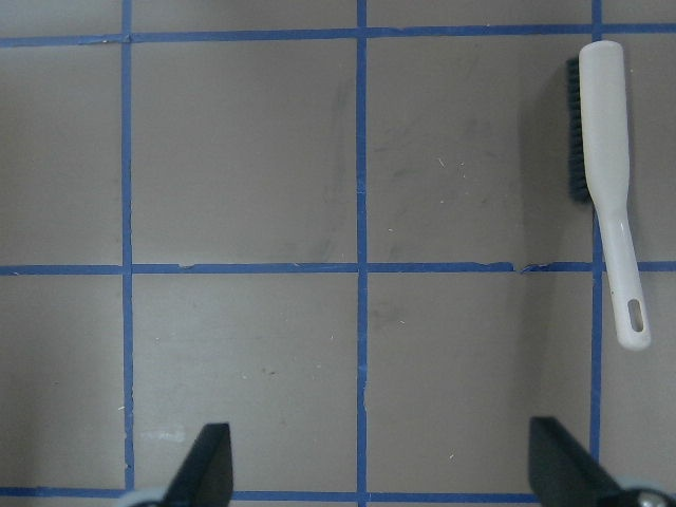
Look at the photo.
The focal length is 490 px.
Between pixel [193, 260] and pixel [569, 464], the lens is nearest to pixel [569, 464].
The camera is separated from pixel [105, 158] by fifty-one centimetres.
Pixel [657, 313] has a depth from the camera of forty-nine centimetres.
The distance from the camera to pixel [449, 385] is fifty centimetres.
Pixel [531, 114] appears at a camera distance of forty-nine centimetres.
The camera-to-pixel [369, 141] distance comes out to fifty centimetres.
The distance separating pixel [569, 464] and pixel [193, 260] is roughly forty-four centimetres.
